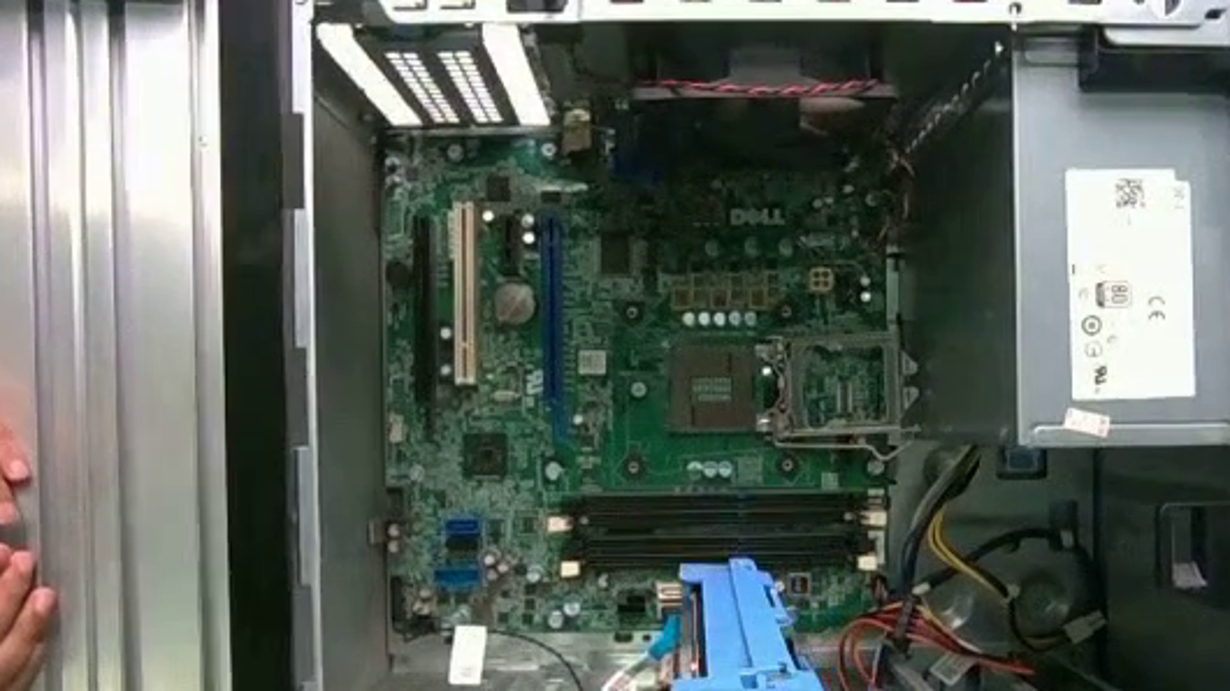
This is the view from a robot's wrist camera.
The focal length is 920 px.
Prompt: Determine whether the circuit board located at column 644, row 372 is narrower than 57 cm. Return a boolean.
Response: true

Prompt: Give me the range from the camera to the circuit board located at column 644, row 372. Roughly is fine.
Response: It's about 45 cm away.

